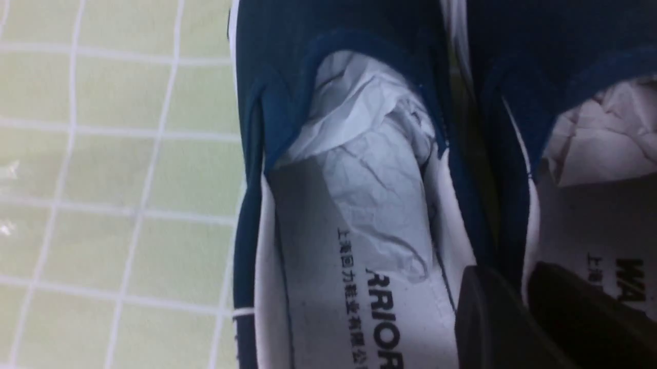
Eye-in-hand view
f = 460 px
Operator: The surface at x=361, y=81 — depth, in mm?
Robot: around 167 mm
Operator: Say which is more distant from the camera: the surface at x=461, y=260 or the surface at x=212, y=209.
Robot: the surface at x=212, y=209
Operator: How far off is the surface at x=102, y=94 from whoever took this picture, in mm?
Robot: around 241 mm
Operator: The surface at x=314, y=236 and the surface at x=361, y=81: distance, in mm?
Robot: around 62 mm
Operator: Distance from the surface at x=380, y=352 to the surface at x=102, y=94, in mm?
Robot: around 188 mm
Operator: How far into the scene is the surface at x=370, y=99, counting from the camera, in mm?
Robot: around 169 mm
